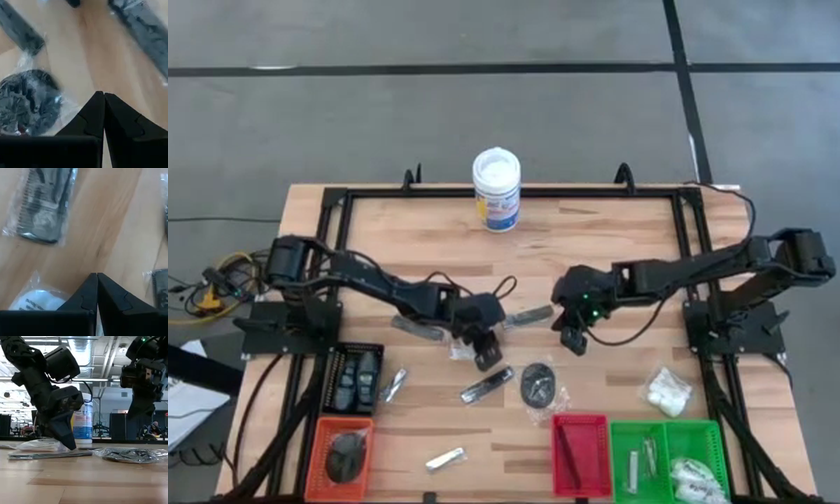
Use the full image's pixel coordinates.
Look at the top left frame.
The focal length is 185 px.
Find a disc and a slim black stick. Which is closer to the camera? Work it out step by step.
Disc: at (24, 102), depth ≈ 20.5 cm
Slim black stick: at (13, 23), depth ≈ 24.4 cm
Comparison: 20.5 < 24.4
Answer: disc
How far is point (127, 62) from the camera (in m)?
0.181
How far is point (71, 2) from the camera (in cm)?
20.1
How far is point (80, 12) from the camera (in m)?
0.213
